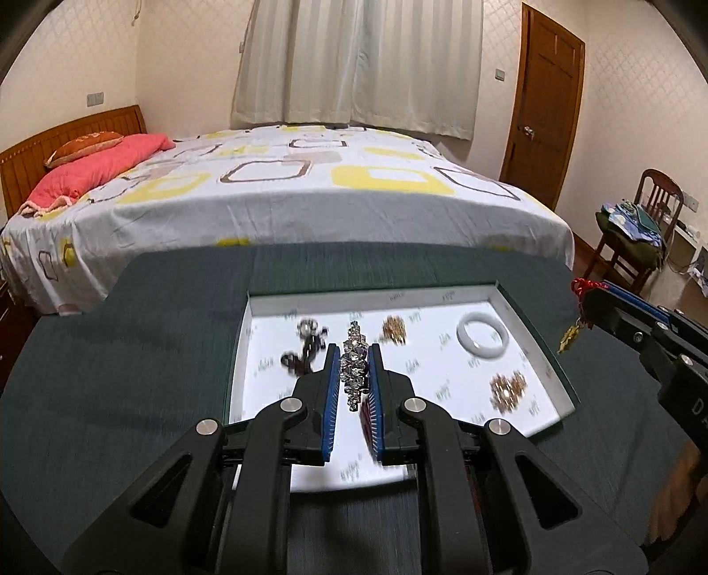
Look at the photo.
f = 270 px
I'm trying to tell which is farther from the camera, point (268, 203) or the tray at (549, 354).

Ranking point (268, 203) and the tray at (549, 354) by depth, the farther comes out as point (268, 203).

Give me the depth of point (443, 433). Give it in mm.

Point (443, 433) appears at a camera distance of 64 millimeters.

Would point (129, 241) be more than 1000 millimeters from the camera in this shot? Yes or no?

No.

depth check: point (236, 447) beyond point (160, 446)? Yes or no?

No.

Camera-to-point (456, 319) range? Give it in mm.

Relative to the camera, point (456, 319) sits at a depth of 325 millimeters.

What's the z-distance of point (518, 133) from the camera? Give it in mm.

The distance between the lens and point (518, 133) is 1618 millimeters.

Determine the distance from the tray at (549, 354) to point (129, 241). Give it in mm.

In the real scene, the tray at (549, 354) and point (129, 241) are separated by 767 millimeters, point to point.

